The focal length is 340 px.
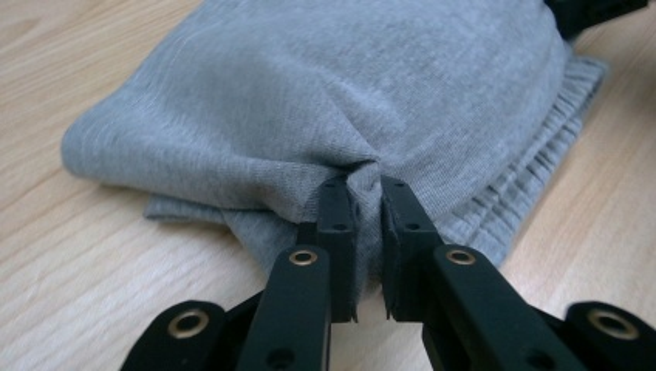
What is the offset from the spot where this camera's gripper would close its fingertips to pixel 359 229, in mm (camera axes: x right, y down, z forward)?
(-2, 6, -21)

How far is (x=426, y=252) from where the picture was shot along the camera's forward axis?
76 millimetres

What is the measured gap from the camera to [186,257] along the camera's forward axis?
124mm

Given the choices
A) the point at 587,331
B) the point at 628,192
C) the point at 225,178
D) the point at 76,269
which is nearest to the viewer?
the point at 587,331

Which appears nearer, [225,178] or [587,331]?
[587,331]

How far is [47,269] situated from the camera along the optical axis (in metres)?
0.12

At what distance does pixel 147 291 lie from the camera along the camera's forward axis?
11.7 centimetres

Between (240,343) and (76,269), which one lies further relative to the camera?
(76,269)

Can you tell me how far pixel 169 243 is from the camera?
126 mm

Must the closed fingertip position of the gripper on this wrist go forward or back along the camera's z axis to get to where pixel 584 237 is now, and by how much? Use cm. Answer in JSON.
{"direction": "forward", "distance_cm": 3.3}

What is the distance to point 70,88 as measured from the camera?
0.16 m

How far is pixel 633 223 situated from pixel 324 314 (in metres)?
0.17

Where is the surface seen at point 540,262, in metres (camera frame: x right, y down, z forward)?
(0.088, 0.032, 0.137)

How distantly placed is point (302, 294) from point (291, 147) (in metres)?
0.05

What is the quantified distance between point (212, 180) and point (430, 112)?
0.07 m

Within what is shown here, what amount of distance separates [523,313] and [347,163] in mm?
57

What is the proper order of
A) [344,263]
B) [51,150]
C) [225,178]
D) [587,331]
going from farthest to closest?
[51,150] → [225,178] → [344,263] → [587,331]

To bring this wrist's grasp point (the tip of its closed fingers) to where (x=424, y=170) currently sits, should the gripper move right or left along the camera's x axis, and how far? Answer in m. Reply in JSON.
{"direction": "right", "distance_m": 0.020}

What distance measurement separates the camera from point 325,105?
95 mm

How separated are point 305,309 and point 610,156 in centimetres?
19.1

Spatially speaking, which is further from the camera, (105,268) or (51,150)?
(51,150)

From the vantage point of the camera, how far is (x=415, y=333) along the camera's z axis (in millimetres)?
118

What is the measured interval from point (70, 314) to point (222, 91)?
0.296 feet

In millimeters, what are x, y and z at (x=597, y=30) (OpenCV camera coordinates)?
(187, -107, 229)

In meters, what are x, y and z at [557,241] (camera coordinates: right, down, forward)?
(0.099, 0.025, 0.143)

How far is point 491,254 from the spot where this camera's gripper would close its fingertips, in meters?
0.05

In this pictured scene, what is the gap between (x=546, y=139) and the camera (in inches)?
6.41
